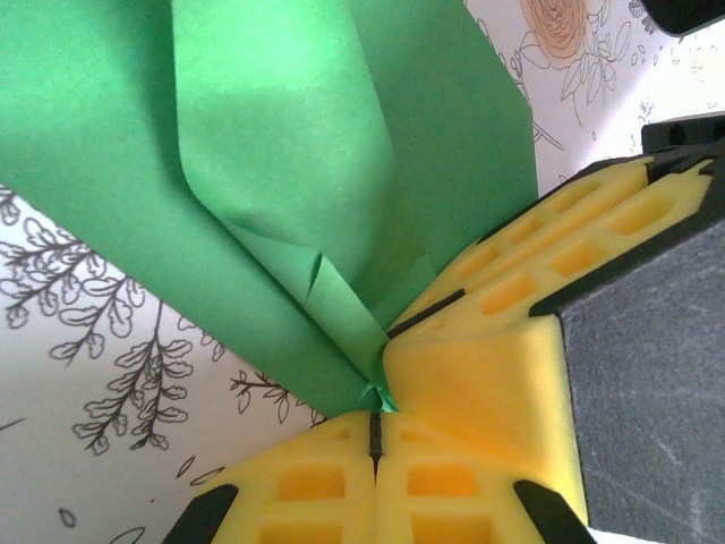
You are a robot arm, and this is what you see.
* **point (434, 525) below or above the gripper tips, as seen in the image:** below
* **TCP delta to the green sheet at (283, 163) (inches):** 0.6 left, 2.2 up and 0.1 forward
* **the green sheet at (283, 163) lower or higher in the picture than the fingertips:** higher
